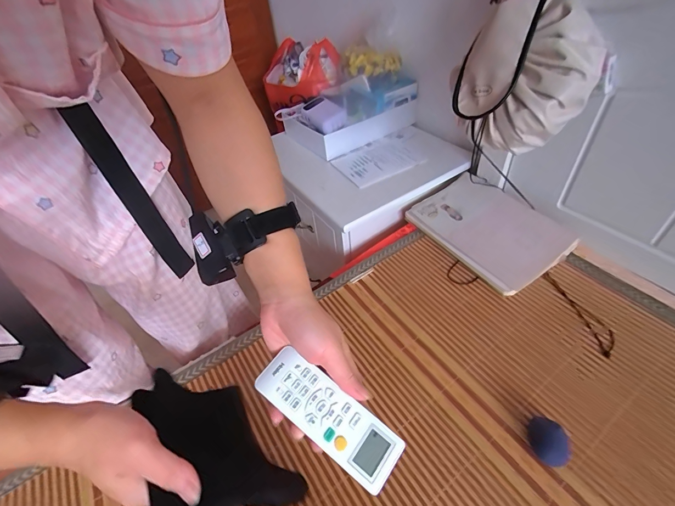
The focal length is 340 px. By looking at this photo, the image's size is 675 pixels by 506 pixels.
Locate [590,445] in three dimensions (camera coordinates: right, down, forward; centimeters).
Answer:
(30.2, 22.9, 40.4)

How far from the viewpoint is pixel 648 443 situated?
405 millimetres

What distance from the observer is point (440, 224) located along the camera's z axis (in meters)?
0.670

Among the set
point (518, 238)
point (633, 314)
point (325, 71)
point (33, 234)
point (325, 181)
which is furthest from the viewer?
point (325, 71)

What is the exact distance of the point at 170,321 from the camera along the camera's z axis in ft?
1.711

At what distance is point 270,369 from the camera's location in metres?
0.302

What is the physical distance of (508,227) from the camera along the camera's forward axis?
24.72 inches

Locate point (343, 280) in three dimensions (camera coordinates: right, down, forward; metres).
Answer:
(0.011, 0.050, 0.611)

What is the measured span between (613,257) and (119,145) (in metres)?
0.748

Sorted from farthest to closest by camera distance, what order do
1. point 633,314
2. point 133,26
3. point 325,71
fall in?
point 325,71 → point 633,314 → point 133,26

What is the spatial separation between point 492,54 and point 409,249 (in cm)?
33.7

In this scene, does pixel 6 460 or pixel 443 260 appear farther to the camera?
pixel 443 260

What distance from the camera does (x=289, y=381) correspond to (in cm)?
29.6

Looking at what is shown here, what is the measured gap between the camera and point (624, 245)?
1.811 ft

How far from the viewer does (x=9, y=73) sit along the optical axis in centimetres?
20.3

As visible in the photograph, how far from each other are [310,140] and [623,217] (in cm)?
62.8

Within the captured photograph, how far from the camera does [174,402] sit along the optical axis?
32.6cm

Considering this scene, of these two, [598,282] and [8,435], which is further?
[598,282]

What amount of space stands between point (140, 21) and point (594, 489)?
599 millimetres

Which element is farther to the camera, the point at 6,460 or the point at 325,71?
the point at 325,71

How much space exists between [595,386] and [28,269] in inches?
28.27

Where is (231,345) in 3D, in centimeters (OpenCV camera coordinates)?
(-16.8, 14.7, 54.0)

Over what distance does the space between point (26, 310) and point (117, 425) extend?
205 mm
